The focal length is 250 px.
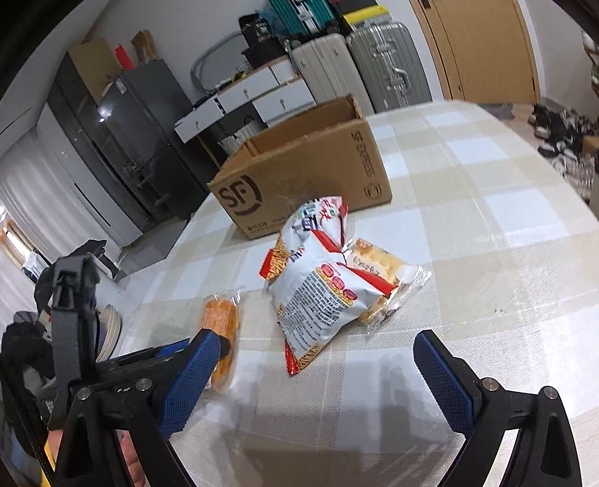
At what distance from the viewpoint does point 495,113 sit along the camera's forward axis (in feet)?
3.79

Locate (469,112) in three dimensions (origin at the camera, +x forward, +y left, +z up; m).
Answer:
(0.346, -0.322, 0.266)

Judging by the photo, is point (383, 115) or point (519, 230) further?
point (383, 115)

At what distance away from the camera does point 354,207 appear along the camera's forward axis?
0.27 m

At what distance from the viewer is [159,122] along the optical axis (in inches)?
57.57

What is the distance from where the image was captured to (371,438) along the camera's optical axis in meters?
0.11

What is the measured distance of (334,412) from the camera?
13.6 cm

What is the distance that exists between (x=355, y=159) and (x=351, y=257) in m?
0.09

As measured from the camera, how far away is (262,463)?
0.12 m

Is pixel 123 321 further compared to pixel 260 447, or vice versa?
pixel 123 321

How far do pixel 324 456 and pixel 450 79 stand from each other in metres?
2.09

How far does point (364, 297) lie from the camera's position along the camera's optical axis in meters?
0.14

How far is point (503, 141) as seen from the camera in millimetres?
245

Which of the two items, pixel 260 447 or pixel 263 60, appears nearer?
pixel 260 447

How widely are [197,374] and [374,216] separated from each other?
0.23 metres

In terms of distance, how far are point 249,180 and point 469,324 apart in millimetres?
246

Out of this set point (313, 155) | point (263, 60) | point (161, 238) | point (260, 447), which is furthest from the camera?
point (161, 238)

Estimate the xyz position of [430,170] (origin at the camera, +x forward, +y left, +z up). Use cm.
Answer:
(27.0, -16.1, 9.5)

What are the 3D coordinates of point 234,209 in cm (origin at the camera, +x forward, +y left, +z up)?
(29.7, 8.0, 4.3)

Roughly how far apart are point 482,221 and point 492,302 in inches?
3.41

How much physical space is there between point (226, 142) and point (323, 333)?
1.65m

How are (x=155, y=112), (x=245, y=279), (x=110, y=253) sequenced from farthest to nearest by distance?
(x=110, y=253) > (x=155, y=112) > (x=245, y=279)

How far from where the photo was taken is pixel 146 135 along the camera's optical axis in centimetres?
151.7
